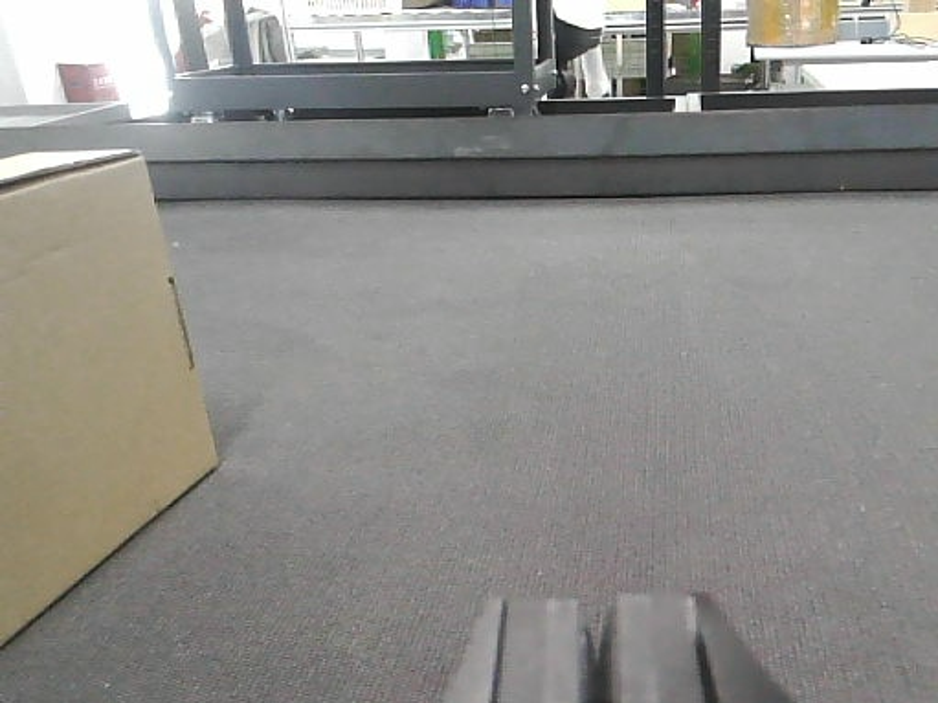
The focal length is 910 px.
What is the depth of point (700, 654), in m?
0.098
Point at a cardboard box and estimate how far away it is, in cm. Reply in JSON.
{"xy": [103, 421], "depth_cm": 38.2}
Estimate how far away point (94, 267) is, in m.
0.374
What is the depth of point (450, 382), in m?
0.546
